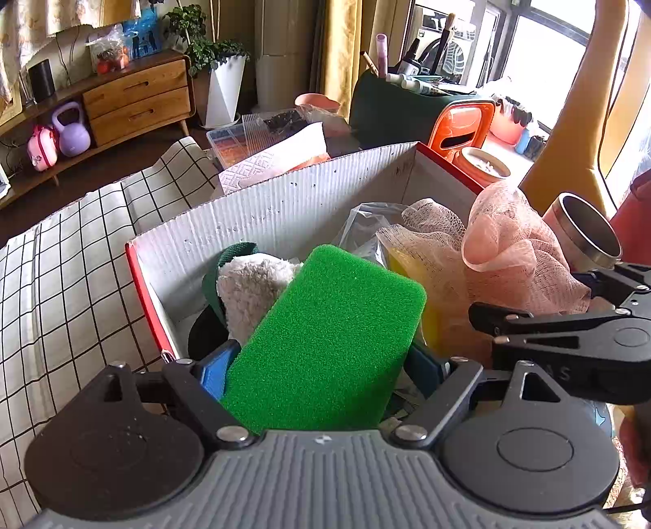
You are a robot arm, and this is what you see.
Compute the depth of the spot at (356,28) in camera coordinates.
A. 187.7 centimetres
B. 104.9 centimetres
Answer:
B. 104.9 centimetres
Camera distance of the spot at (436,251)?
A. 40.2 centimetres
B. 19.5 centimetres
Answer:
B. 19.5 centimetres
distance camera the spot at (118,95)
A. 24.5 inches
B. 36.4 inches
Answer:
B. 36.4 inches
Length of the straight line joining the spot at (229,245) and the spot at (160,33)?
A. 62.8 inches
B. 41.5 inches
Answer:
A. 62.8 inches
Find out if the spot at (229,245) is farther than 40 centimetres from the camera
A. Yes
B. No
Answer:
B. No
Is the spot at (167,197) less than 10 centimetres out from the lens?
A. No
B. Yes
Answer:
A. No
